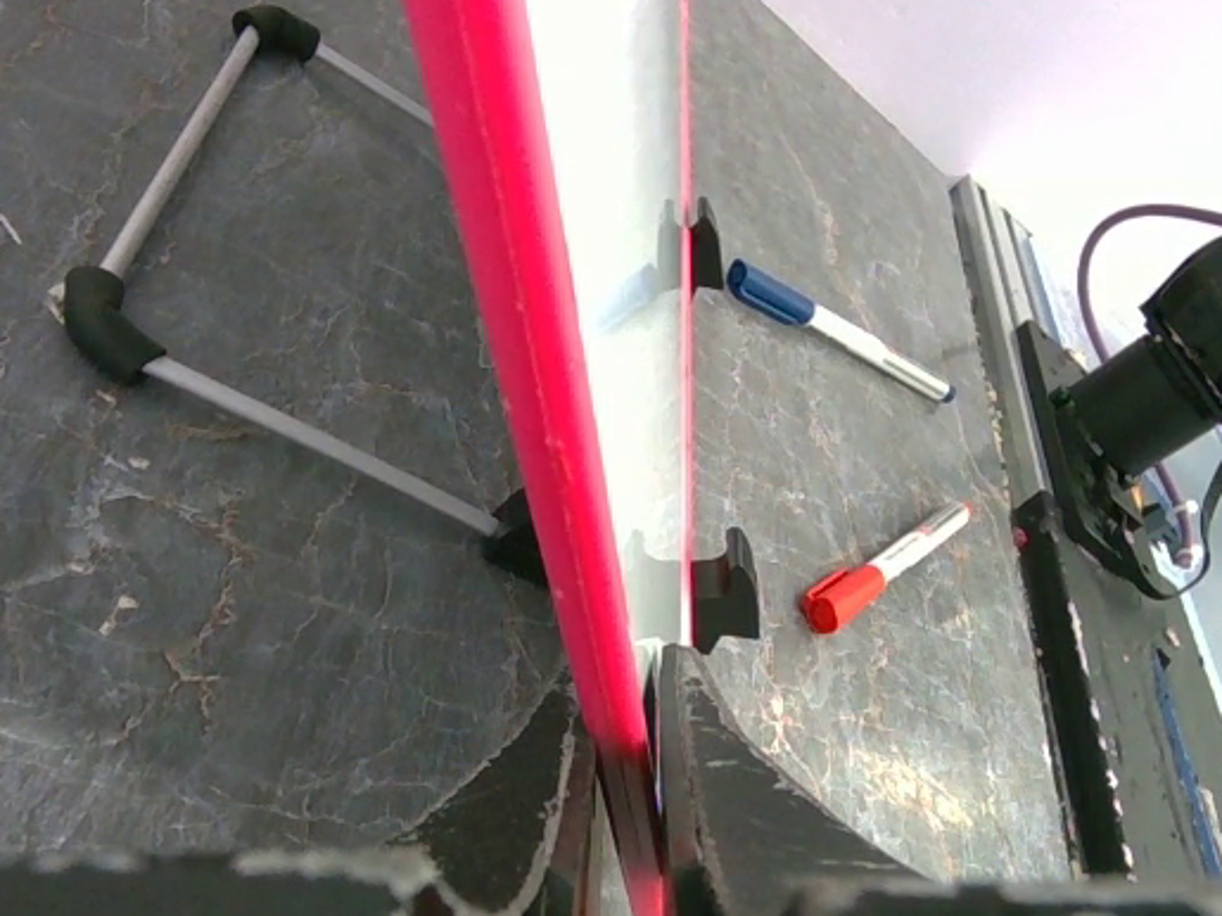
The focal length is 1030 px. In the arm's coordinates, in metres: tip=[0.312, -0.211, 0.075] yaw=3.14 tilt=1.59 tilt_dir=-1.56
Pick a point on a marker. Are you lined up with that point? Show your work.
Marker: pixel (760, 290)
Where the gripper would land, going straight down: (419, 843)
Offset right in the image ≈ 0.108 m
Offset up in the image ≈ 0.259 m
Image right, in the arm's axes = (cos(yaw), sin(yaw)) = (cos(3.14), sin(3.14)) = (-1.000, 0.002)
Image up, in the arm's axes = (-sin(yaw), cos(yaw)) = (-0.002, -1.000)
Move = offset right × image right + offset up × image up = 0.108 × (-1.000, 0.002) + 0.259 × (-0.002, -1.000) = (-0.109, -0.259) m
Goal = tip + move = (0.312, -0.211) + (-0.109, -0.259) = (0.203, -0.470) m
Length of the move = √((-0.109)² + (-0.259)²) = 0.281 m
Lined up (within 0.02 m)? 0.281 ≥ 0.02, so no
